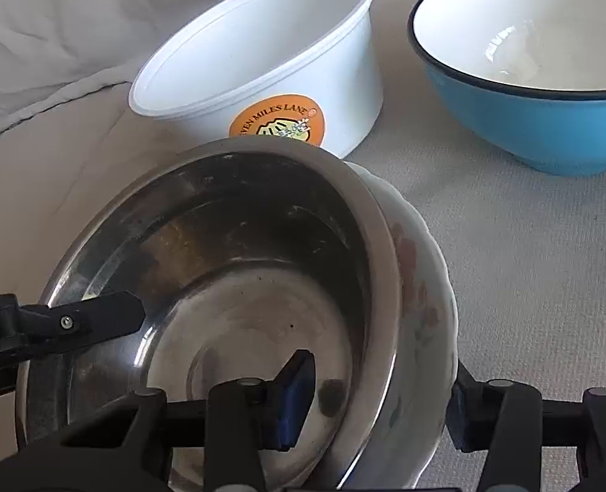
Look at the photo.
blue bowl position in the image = (564, 64)
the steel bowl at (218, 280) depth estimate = 18.6 cm.
